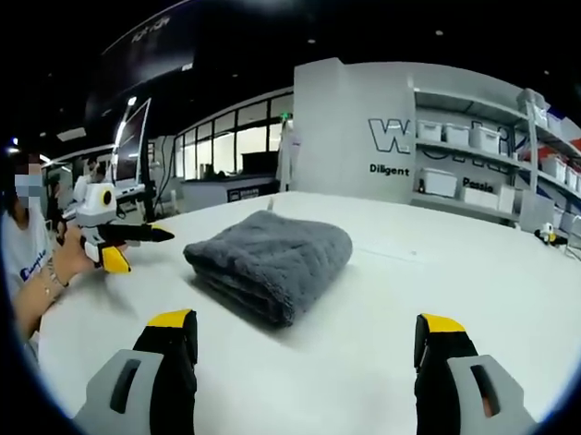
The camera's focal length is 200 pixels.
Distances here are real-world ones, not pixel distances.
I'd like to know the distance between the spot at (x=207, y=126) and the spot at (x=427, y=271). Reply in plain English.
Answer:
Approximately 5.78 m.
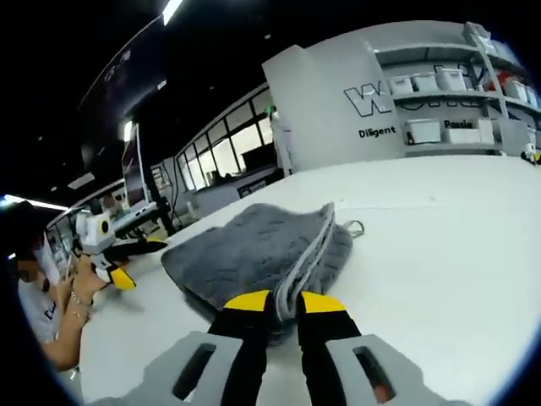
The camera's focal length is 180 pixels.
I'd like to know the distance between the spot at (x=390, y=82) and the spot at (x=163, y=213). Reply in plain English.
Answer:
Approximately 2.27 m.
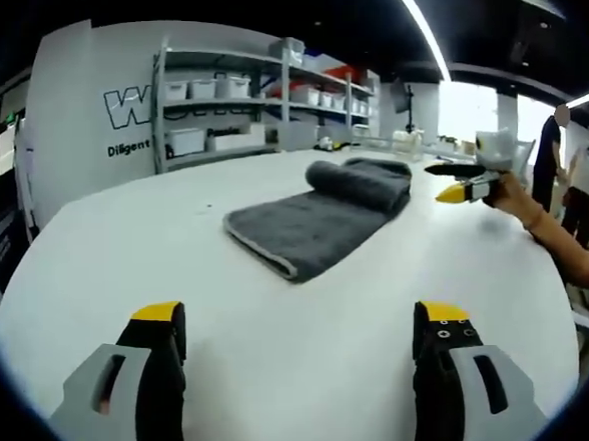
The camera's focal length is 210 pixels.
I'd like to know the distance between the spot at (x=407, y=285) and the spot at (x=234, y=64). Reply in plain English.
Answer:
Approximately 2.92 m.
